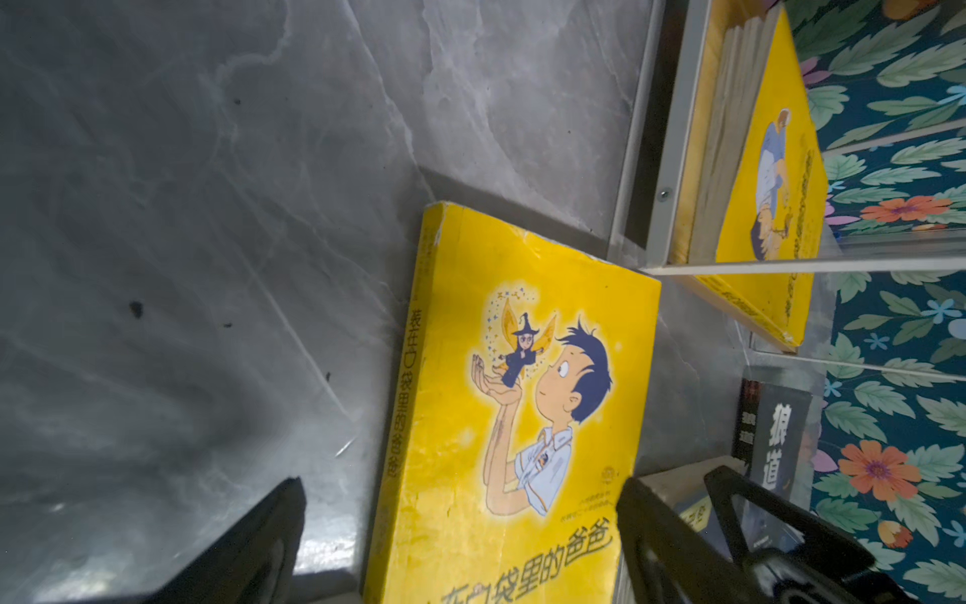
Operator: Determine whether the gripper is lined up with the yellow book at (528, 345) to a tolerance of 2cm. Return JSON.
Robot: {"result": false}
